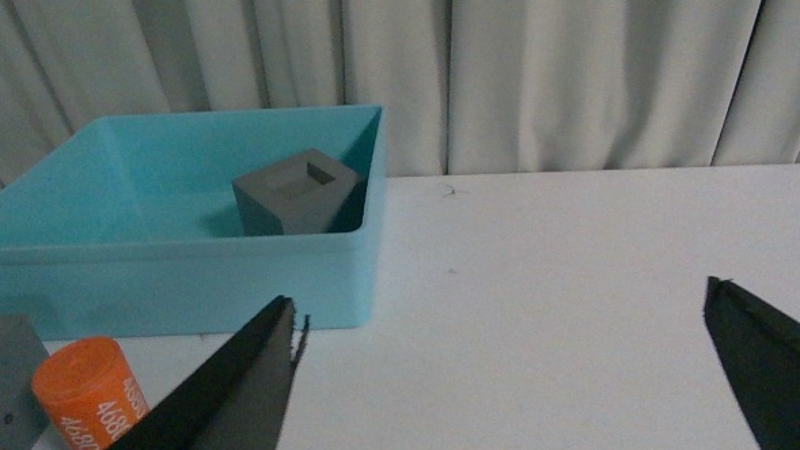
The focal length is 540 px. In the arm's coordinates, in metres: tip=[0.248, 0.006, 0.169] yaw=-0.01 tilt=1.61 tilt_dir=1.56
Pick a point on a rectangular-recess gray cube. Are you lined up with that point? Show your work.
Rectangular-recess gray cube: pixel (22, 350)
Going straight down, the gripper lands: below the picture
Offset right in the picture ~ -0.284 m
Offset up in the picture ~ 0.176 m
Picture right, in the arm's axes = (cos(yaw), sin(yaw)) = (cos(-0.01), sin(-0.01)) = (1.000, -0.010)
Picture up, in the arm's axes = (-sin(yaw), cos(yaw)) = (0.010, 1.000)
Move = offset right * picture right + offset up * picture up = -0.284 * (1.000, -0.010) + 0.176 * (0.010, 1.000) = (-0.282, 0.179) m
Target = tip + move = (0.248, 0.006) + (-0.282, 0.179) = (-0.034, 0.185) m
Distance to move = sqrt((-0.282)**2 + 0.179**2) = 0.334 m
Lined up (within 0.02 m)? 0.334 >= 0.02, so no
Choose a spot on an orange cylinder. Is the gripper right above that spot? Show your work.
Orange cylinder: pixel (86, 386)
Going straight down, the gripper lands: below the picture
Offset right in the picture ~ -0.214 m
Offset up in the picture ~ 0.136 m
Picture right, in the arm's axes = (cos(yaw), sin(yaw)) = (cos(-0.01), sin(-0.01)) = (1.000, -0.010)
Picture up, in the arm's axes = (-sin(yaw), cos(yaw)) = (0.010, 1.000)
Move = offset right * picture right + offset up * picture up = -0.214 * (1.000, -0.010) + 0.136 * (0.010, 1.000) = (-0.213, 0.138) m
Target = tip + move = (0.248, 0.006) + (-0.213, 0.138) = (0.035, 0.144) m
Distance to move = sqrt((-0.213)**2 + 0.138**2) = 0.254 m
Lined up (within 0.02 m)? 0.254 >= 0.02, so no
